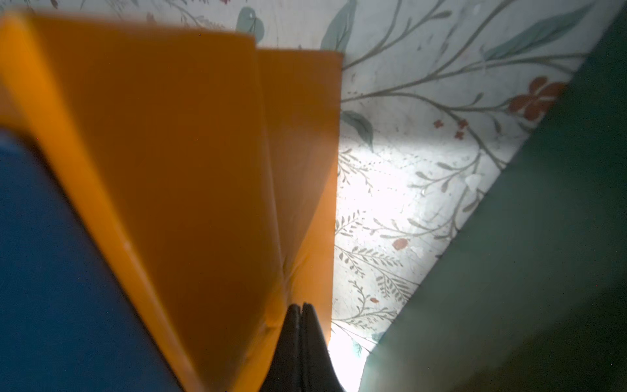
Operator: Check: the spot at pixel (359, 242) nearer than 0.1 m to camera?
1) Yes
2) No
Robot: 2)
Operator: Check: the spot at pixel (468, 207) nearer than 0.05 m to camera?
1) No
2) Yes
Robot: 1)
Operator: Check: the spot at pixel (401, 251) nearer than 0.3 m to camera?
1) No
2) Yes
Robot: 2)
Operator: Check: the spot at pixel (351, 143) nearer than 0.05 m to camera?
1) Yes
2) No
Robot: 2)
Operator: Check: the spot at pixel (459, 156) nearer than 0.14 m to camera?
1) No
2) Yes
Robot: 2)
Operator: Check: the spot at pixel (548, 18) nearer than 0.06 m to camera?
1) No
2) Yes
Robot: 1)
